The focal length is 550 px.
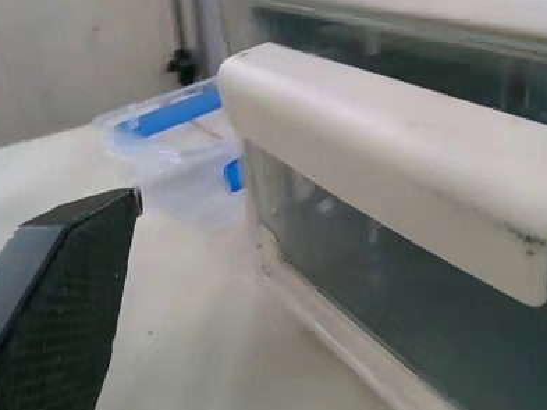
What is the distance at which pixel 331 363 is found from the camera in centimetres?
29.6

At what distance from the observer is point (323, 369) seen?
0.293 meters

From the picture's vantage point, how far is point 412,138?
11.0 cm

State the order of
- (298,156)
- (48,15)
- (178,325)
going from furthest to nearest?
(48,15) > (178,325) > (298,156)

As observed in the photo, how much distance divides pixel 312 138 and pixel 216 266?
0.250 m

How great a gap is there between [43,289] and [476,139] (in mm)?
77

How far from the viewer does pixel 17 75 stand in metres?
0.968

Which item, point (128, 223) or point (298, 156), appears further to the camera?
point (298, 156)

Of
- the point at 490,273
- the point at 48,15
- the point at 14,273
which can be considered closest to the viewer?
the point at 14,273

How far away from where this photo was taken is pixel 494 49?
5.53 inches

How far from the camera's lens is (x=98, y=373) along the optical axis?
0.083 metres

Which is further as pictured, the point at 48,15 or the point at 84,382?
the point at 48,15

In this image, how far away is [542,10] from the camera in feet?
0.403

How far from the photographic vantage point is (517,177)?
0.289 feet

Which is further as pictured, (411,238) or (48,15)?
(48,15)

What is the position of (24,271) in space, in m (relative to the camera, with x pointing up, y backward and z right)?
(-0.008, -0.070, -0.031)

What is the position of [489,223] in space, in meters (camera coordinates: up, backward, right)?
(-0.003, -0.092, 0.037)

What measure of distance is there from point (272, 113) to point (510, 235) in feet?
0.282

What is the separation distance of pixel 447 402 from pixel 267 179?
12.9cm

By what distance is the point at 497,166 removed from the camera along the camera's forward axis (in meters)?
0.092

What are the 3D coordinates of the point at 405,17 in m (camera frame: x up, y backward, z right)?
(0.057, -0.160, 0.040)

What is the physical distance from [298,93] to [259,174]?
0.128 m

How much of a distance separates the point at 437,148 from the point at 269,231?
0.614ft
